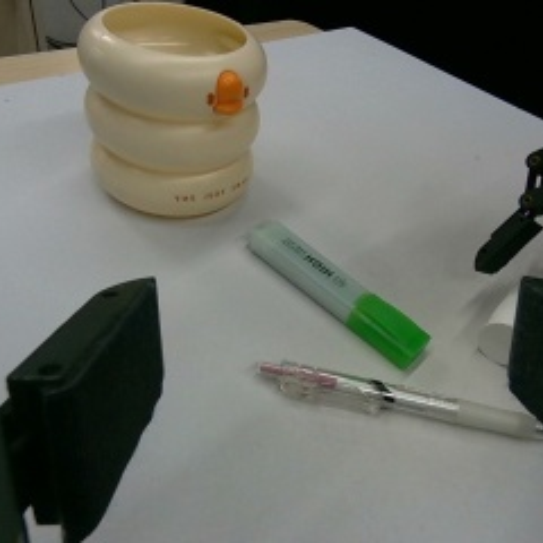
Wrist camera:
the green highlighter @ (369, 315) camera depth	26 centimeters
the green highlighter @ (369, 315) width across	2 centimeters
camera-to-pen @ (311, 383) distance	23 centimeters
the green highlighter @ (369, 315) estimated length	12 centimeters
